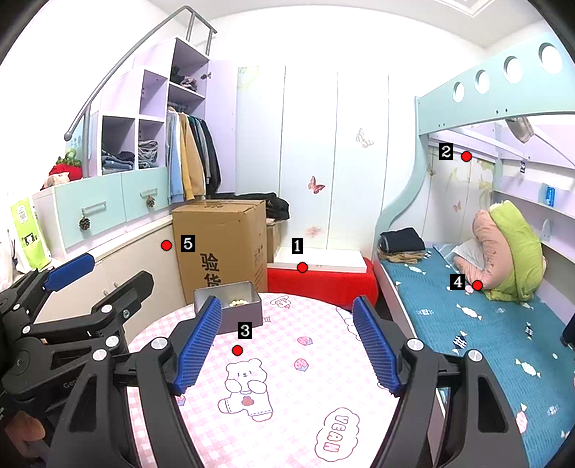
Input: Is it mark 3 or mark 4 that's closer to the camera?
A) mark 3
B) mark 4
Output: A)
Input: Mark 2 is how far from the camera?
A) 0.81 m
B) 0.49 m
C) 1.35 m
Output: C)
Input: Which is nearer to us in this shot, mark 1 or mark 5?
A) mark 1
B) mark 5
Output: B)
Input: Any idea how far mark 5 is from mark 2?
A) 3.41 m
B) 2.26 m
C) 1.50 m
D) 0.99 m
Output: B)
